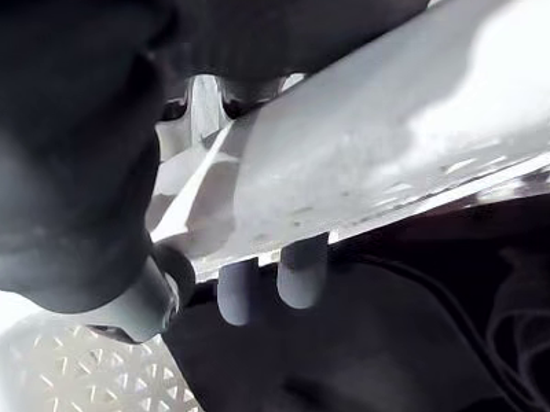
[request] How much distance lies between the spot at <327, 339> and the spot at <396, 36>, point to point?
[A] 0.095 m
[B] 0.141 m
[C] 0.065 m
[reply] B
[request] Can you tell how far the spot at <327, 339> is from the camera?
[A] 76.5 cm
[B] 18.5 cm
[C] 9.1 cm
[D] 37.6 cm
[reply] B
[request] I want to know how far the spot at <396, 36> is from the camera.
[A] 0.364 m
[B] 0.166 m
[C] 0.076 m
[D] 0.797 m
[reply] C
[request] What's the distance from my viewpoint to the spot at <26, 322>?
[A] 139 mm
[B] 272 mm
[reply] A
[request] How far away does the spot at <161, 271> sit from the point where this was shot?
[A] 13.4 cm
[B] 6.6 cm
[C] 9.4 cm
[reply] C
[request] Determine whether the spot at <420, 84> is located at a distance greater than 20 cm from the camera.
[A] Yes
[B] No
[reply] B
